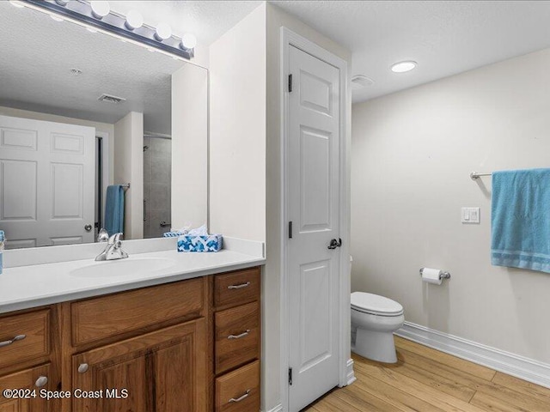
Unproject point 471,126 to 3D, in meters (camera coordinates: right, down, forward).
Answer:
(1.50, -0.61, 2.29)

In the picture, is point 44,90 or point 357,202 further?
point 357,202

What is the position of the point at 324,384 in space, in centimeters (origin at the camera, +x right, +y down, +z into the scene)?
(30, 110, 185)

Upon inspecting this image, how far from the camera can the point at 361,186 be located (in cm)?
299

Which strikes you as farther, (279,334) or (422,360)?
(422,360)

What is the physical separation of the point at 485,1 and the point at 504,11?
17 centimetres

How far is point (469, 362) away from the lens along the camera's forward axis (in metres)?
2.25

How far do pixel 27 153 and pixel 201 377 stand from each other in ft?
4.28

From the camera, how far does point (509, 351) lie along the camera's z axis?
2113 millimetres

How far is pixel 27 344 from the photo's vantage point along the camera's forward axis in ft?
3.09

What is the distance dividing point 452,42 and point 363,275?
203 cm

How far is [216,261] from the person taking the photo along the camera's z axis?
4.81 ft

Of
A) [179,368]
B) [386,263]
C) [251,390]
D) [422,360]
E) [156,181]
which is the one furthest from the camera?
[386,263]

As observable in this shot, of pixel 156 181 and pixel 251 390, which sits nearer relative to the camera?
pixel 251 390

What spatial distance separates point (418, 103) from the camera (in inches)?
101

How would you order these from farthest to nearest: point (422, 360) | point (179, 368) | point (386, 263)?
point (386, 263)
point (422, 360)
point (179, 368)

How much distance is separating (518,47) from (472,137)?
0.62 meters

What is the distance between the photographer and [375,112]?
113 inches

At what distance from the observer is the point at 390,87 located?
2604 millimetres

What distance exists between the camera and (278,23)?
62.2 inches

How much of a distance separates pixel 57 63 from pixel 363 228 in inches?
103

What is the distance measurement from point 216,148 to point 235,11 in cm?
74

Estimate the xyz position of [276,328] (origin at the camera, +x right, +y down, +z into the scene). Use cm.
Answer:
(1, 65, 160)
